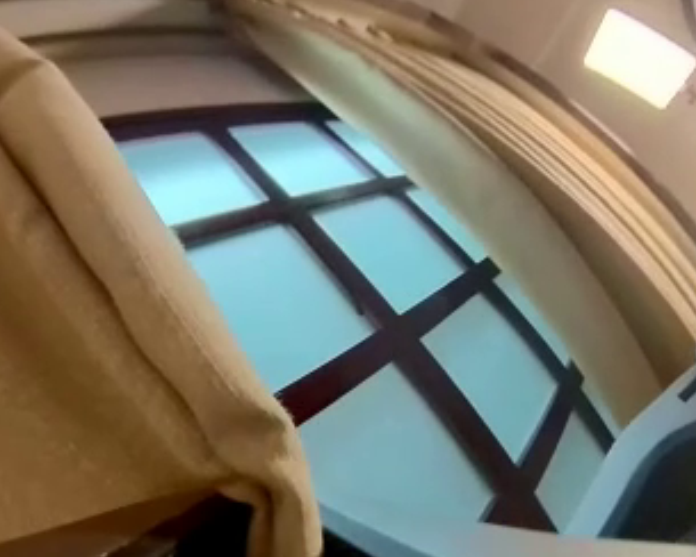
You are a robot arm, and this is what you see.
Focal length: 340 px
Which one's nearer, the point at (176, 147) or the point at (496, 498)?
the point at (496, 498)
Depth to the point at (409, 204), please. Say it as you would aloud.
twenty-nine inches
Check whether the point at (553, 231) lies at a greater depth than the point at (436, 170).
no
